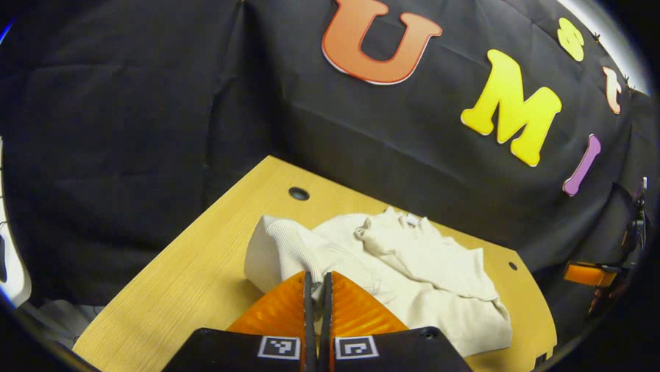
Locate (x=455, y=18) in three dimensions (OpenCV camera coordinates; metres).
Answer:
(0.363, -0.525, 0.422)

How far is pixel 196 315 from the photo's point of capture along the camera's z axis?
0.662 ft

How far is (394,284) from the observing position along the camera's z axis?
357 millimetres

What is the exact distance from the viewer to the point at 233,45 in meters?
0.509

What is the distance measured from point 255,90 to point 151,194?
48.2 centimetres

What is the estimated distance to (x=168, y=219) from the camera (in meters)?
0.662

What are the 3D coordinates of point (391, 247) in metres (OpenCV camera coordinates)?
(0.115, 0.130, 0.416)

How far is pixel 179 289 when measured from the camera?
0.729 feet

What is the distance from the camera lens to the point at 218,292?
0.806 ft

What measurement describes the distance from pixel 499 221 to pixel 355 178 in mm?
521

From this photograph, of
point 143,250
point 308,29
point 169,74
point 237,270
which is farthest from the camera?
point 143,250

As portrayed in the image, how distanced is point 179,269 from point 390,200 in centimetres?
58.5

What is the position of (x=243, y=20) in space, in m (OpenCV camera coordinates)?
(-0.237, -0.521, 0.466)

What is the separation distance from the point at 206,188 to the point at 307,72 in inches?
21.53

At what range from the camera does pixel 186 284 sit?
0.233m

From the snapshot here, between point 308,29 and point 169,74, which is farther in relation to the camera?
point 308,29

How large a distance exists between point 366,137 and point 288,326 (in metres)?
0.590

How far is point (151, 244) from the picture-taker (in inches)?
25.14

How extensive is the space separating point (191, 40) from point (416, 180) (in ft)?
2.459

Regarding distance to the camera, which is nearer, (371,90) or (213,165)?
(371,90)

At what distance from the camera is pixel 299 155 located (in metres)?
0.681

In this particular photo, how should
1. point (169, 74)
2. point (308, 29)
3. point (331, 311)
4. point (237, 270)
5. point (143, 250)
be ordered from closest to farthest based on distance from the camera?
point (331, 311) → point (237, 270) → point (169, 74) → point (308, 29) → point (143, 250)
